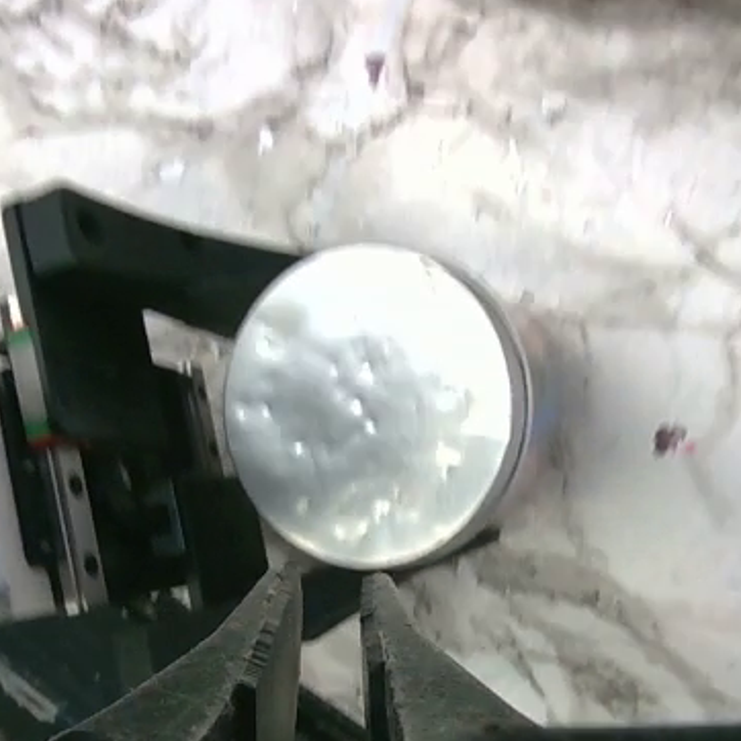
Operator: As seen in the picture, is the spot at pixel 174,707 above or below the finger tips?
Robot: Below.
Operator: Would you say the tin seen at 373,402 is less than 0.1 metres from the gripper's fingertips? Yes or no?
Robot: Yes.
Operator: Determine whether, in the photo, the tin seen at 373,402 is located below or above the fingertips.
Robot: Above.
